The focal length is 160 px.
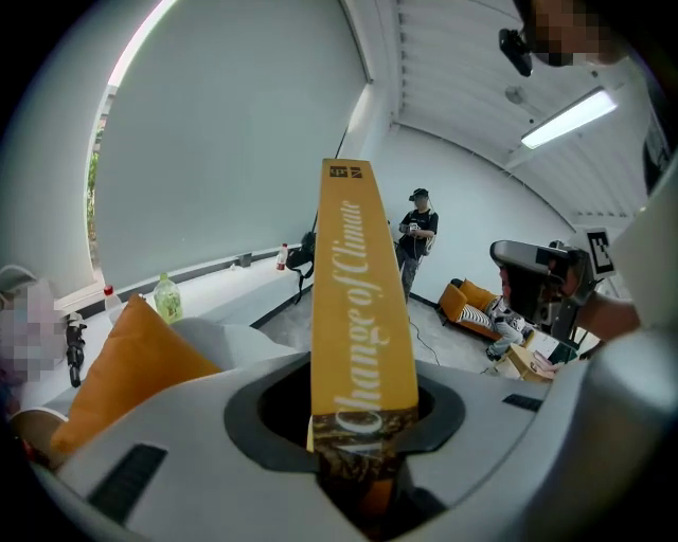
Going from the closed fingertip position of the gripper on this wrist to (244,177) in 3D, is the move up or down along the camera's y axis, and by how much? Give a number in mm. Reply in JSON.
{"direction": "up", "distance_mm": 556}

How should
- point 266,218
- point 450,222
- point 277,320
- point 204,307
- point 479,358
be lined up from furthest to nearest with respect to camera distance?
point 450,222 > point 479,358 > point 277,320 > point 266,218 > point 204,307

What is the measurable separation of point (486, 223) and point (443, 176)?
39.53 inches

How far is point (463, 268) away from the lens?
7.215 ft

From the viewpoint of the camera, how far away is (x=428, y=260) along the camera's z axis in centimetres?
237.0

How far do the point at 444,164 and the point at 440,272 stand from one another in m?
1.714

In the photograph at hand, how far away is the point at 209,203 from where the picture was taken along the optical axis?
0.590 m

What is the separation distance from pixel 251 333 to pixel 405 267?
1.796 metres

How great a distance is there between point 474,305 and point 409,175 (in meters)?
2.254

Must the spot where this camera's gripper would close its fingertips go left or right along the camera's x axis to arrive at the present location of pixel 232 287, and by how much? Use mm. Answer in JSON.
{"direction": "left", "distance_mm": 601}

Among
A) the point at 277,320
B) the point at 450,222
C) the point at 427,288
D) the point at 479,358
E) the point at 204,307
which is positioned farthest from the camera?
the point at 427,288

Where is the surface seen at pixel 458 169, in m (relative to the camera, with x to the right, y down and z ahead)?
(1.805, -1.571, 1.868)

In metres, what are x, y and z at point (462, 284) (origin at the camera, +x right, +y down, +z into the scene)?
(1.892, 0.185, 2.122)

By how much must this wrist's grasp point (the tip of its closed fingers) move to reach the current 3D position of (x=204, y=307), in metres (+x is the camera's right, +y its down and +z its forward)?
(-0.614, 0.105, 0.476)

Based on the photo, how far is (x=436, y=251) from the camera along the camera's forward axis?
2292 mm

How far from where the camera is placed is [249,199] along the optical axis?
0.806 meters

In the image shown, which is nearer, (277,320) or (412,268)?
(277,320)

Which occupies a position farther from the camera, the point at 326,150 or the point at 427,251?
the point at 427,251

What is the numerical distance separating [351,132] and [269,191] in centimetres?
121.5

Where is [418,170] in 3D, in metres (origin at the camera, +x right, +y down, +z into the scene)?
(1.215, -1.565, 2.077)

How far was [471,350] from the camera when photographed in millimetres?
1558

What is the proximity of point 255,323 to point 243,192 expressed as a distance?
83.8cm

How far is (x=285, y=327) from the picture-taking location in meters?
1.167

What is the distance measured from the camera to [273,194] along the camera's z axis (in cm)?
97.2

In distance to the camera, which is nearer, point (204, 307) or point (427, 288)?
point (204, 307)

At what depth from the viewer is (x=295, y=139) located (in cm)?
86.8

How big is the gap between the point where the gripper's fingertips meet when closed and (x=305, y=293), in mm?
1635
